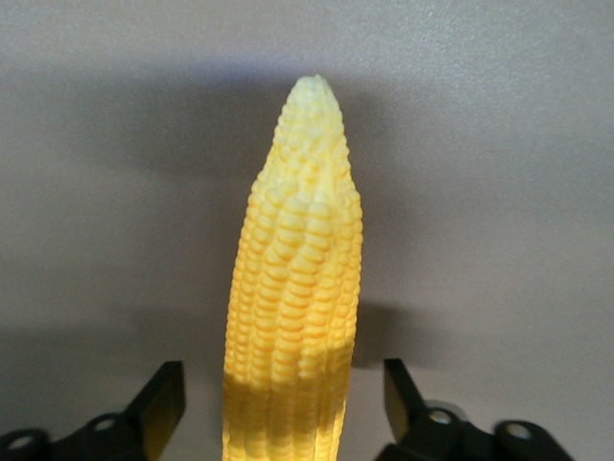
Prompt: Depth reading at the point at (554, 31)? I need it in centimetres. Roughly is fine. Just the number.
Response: 11

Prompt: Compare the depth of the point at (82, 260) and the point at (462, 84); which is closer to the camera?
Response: point at (462, 84)

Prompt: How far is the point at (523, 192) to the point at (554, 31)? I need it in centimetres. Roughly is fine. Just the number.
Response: 5

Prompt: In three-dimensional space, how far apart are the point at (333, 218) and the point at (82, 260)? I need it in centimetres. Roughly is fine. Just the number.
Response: 12

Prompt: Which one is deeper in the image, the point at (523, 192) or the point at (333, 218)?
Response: point at (523, 192)

